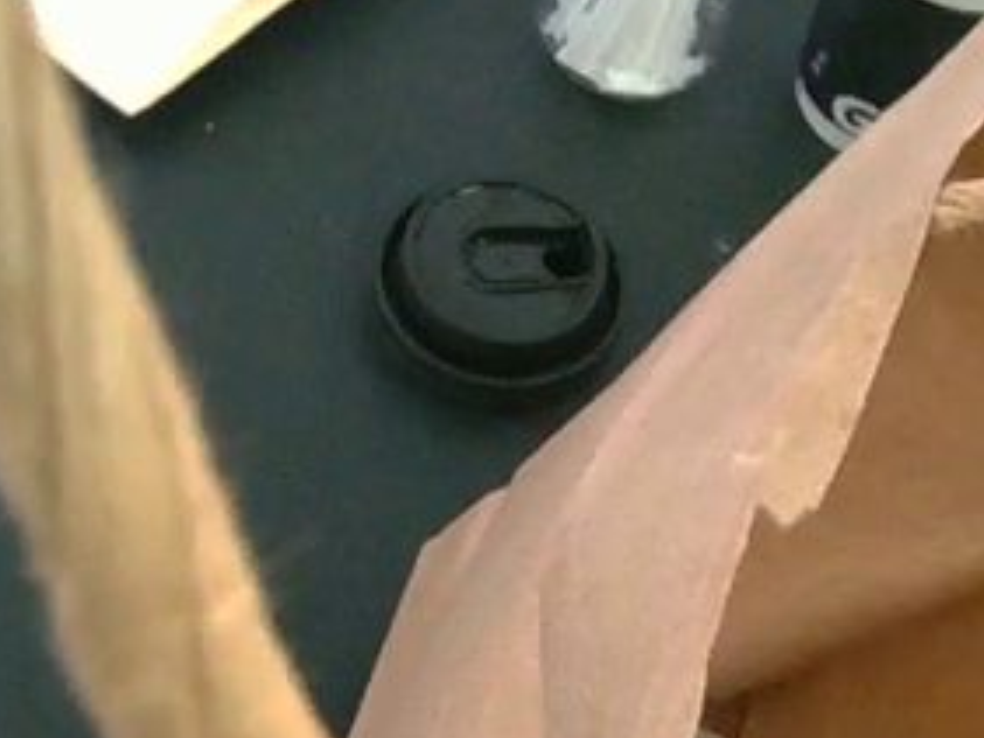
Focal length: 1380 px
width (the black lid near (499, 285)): 8.1 centimeters
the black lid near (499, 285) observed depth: 46.6 centimeters
